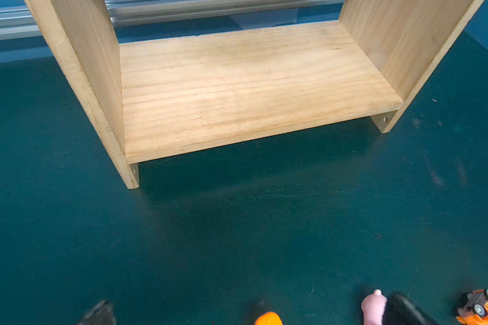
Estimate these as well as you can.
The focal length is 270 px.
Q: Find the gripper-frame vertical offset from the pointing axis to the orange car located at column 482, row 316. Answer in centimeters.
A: 17.3 centimeters down
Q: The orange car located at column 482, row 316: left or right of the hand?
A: right
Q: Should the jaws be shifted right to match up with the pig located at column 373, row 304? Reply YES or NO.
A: YES
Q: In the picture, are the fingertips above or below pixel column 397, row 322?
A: above
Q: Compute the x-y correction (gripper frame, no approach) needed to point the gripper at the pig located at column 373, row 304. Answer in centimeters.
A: 13.1 centimeters right, then 16.0 centimeters down
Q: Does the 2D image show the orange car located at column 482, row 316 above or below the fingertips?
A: below
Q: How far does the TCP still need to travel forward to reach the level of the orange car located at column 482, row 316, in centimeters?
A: ~11.2 centimeters
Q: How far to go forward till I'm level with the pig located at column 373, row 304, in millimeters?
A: ~116 millimeters
